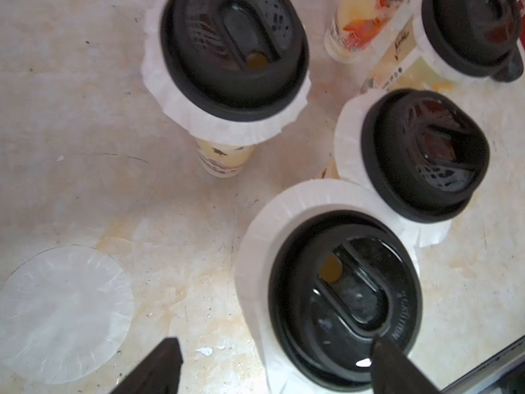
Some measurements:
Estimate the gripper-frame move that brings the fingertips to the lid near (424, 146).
92 mm right, 44 mm up, 96 mm forward
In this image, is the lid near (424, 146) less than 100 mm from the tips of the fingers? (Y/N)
N
